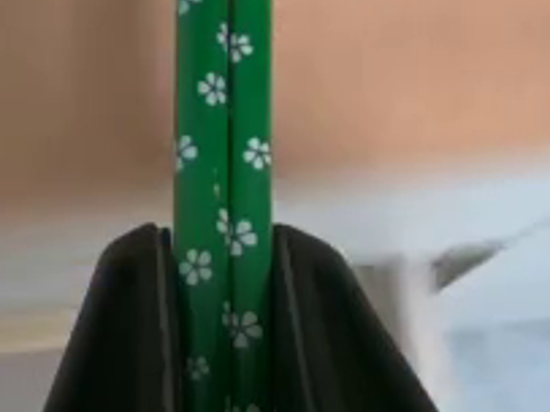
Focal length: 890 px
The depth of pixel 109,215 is 19.9 cm.
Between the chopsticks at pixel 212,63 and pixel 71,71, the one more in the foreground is the chopsticks at pixel 212,63.
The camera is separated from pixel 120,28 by 21.1 cm.
